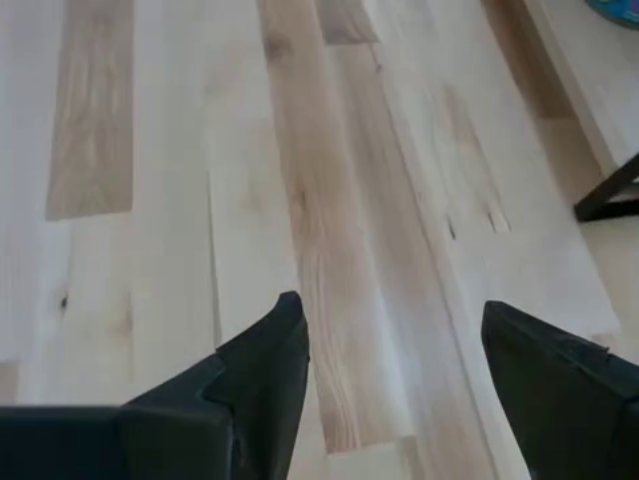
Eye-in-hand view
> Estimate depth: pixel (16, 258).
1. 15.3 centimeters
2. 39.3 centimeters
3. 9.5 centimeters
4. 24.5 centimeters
4.
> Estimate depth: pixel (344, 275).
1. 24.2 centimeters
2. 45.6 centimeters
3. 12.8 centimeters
1.
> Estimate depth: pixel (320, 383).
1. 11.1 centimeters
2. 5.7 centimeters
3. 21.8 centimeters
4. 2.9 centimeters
3.
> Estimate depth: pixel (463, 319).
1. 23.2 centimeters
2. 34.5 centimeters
1.
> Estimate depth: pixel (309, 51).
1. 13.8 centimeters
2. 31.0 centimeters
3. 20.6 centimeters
2.
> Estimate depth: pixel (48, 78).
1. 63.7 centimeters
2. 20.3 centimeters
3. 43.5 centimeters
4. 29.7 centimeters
4.
